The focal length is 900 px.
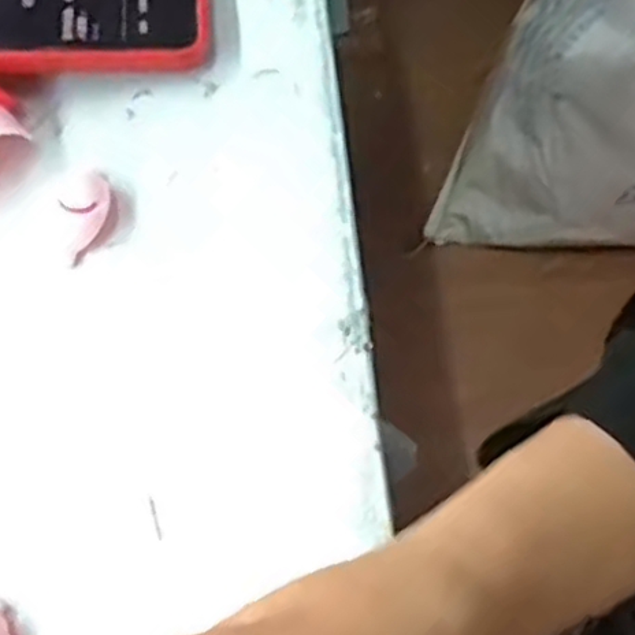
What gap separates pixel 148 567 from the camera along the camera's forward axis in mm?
313

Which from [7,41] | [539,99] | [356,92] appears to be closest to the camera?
[7,41]

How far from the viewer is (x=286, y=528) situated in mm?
316

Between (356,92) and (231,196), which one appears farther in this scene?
(356,92)

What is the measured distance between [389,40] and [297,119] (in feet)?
3.030

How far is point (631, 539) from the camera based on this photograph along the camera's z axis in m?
0.255

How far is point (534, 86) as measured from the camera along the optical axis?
41.56 inches

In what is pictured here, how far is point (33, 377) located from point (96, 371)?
26 millimetres

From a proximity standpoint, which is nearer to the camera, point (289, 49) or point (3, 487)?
point (3, 487)

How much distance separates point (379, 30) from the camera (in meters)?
1.243

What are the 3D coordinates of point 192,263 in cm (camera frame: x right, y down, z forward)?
(-5.0, -2.2, 36.0)

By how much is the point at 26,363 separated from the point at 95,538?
0.077 metres

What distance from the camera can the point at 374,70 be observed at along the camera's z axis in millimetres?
1225

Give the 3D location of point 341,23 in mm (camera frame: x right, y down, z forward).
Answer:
(29, -389, 1237)

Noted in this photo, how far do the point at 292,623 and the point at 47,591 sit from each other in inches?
6.22

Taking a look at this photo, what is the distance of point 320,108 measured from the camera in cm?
37.4

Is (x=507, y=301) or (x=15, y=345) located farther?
(x=507, y=301)

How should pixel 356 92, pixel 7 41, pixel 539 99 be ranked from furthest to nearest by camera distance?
pixel 356 92, pixel 539 99, pixel 7 41

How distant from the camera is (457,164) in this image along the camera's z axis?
1154 mm

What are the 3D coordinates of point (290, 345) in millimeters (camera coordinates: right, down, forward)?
(-10, 11, 341)

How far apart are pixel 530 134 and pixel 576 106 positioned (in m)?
0.060

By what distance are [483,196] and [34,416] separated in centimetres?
87.3

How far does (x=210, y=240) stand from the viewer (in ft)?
1.189
